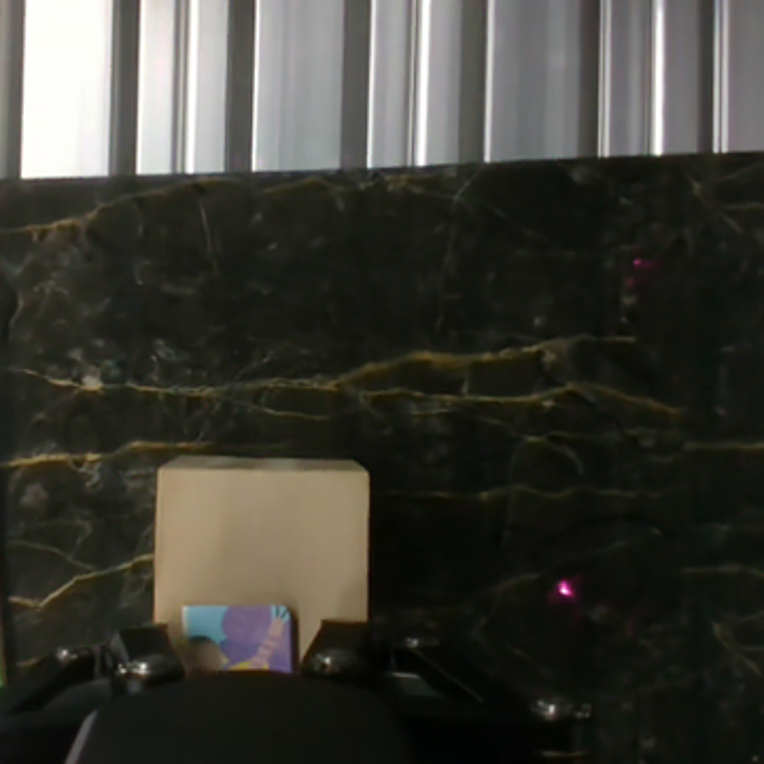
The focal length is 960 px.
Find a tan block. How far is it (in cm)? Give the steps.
Pixel: (264, 518)
Edge pixels: (155, 553), (365, 558)
Size in the image = √((365 - 155)² + (558 - 553)²) = 210 px
Actual size ≈ 5.7 cm
Distance = focal length · actual size / size in the image = 960 · 5.7 / 210 = 26.1 cm
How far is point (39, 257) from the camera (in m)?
0.325
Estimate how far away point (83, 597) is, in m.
0.320
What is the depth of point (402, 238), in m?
0.322
